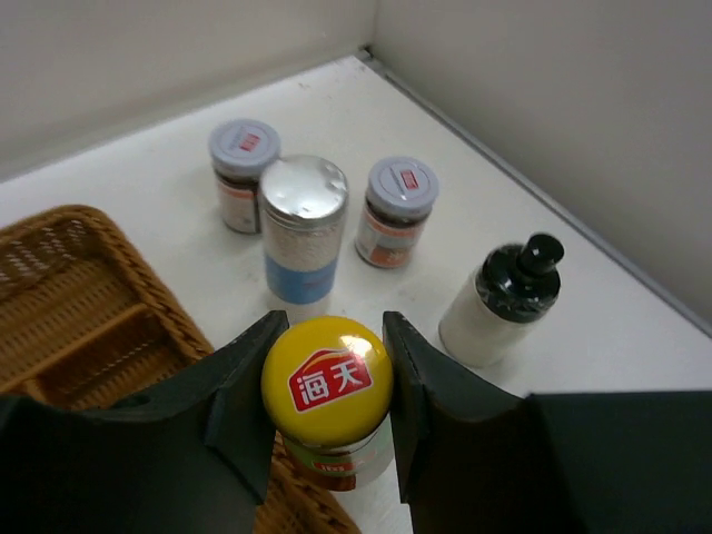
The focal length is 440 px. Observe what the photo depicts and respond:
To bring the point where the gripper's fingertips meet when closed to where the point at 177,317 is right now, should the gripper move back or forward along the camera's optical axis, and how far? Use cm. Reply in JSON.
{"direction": "forward", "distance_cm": 16.6}

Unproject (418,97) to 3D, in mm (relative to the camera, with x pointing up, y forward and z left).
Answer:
(257, 630, -104)

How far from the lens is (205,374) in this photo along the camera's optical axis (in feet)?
0.292

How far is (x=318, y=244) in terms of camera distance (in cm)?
29.6

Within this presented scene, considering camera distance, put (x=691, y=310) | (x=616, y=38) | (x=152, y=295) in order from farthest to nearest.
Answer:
(x=691, y=310) → (x=616, y=38) → (x=152, y=295)

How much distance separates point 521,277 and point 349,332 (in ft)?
0.765

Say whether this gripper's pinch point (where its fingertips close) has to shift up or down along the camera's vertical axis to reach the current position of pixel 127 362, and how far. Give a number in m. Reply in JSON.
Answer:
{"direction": "down", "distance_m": 0.054}

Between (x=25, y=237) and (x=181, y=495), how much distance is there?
0.374 metres

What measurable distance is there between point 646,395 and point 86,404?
377mm

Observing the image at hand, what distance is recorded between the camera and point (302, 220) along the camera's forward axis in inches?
10.78

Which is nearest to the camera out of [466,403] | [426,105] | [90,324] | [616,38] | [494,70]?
[466,403]

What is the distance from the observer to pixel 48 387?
0.985ft

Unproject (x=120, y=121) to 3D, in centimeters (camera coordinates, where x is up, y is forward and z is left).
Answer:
(17.9, 50.9, 26.9)

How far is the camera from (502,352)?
0.368 m

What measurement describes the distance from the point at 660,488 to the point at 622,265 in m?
0.558

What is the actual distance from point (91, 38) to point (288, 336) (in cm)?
46.8

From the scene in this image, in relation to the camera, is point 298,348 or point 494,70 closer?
point 298,348

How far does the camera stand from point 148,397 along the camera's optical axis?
7.6cm

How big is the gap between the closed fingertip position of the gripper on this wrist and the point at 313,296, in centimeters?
20.6

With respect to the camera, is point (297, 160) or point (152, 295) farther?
point (152, 295)

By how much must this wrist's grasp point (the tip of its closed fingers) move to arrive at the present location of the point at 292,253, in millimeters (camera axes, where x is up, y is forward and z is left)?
(31, 152, 34)

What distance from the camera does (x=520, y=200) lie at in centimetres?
51.6

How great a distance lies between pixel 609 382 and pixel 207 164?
468 mm

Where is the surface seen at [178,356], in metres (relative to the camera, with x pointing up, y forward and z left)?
(-0.067, 0.349, 0.137)

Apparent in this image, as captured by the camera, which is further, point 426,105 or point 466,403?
point 426,105

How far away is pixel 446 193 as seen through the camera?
50.8cm

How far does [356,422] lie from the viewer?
0.326 ft
